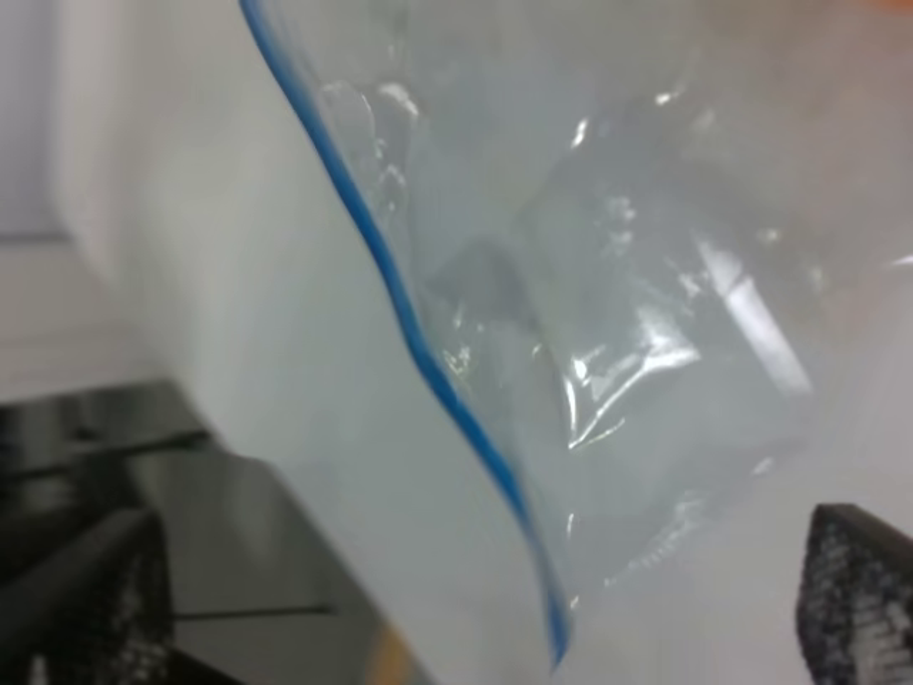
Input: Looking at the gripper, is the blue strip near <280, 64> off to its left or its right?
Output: Left
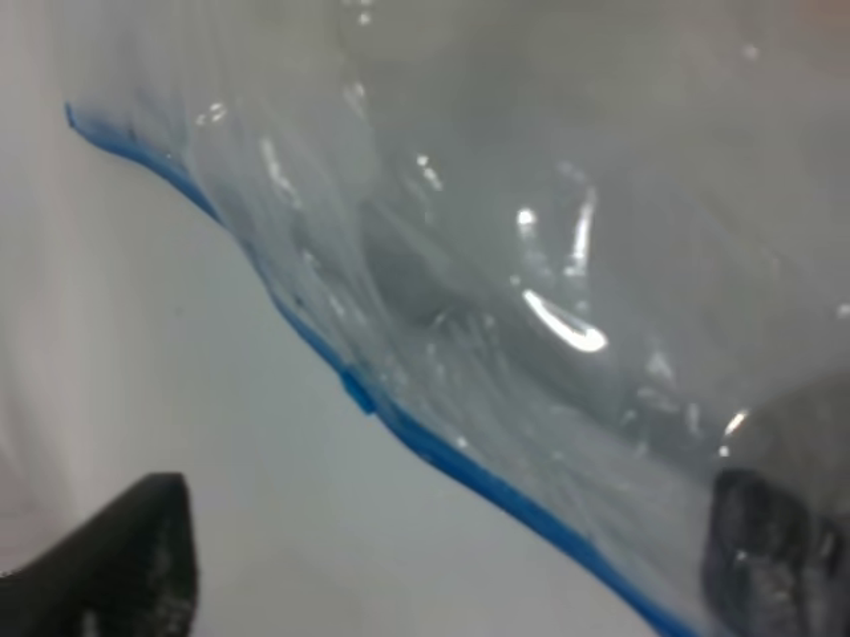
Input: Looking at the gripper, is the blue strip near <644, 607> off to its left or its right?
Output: Right
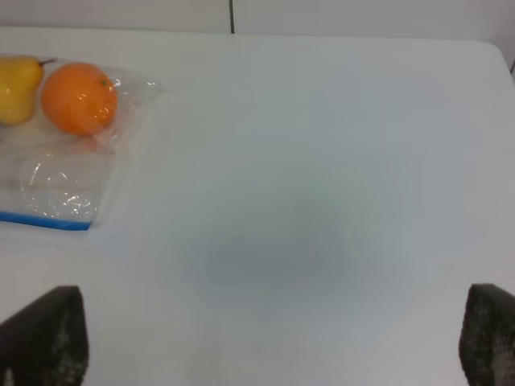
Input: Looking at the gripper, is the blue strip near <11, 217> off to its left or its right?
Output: Left
